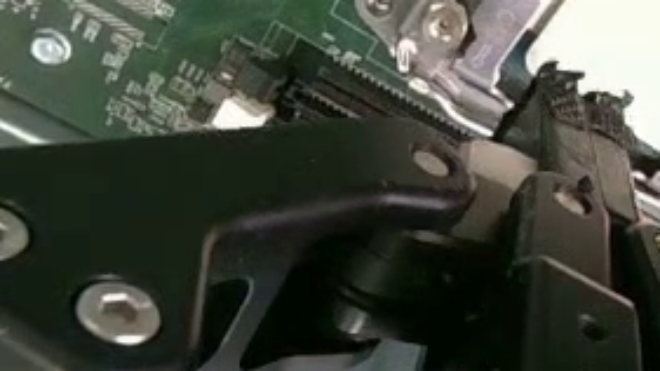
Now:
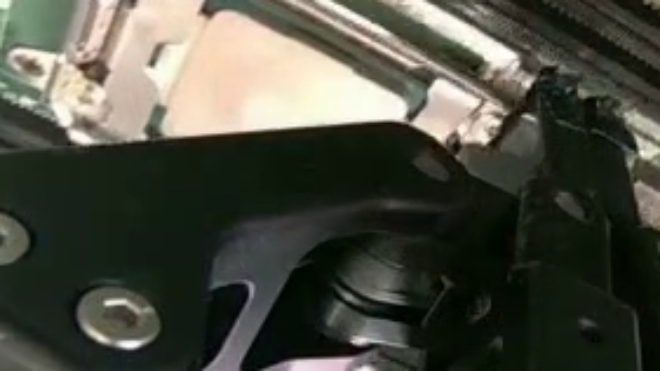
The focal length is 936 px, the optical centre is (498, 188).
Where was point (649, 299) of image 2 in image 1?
on the gripper
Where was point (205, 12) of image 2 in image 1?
out of view
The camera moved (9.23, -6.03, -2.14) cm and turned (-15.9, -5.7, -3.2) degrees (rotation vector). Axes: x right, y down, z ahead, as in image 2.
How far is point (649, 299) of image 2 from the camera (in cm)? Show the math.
Same point in image 1: it moves with the camera, so can't triangulate
Estimated depth: about 11.3 cm
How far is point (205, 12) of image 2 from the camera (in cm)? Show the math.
Same point in image 1: out of view, so can't triangulate
Estimated depth: about 16.1 cm
